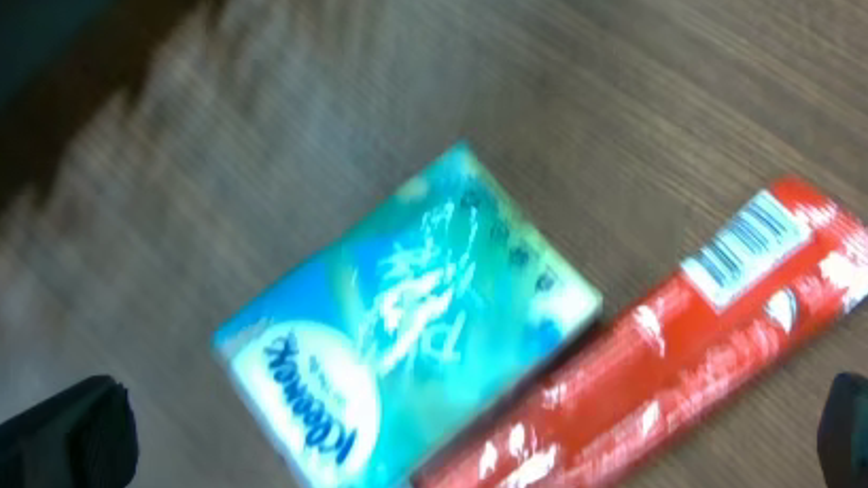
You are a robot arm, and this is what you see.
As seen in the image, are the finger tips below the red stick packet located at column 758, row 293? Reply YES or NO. YES.
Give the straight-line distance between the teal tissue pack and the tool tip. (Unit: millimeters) About 55 mm.
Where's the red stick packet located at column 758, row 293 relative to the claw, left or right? Right.
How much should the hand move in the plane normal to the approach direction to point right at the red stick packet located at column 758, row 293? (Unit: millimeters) 68 mm right, 27 mm down.
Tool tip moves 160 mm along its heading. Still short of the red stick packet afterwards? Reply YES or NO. NO.
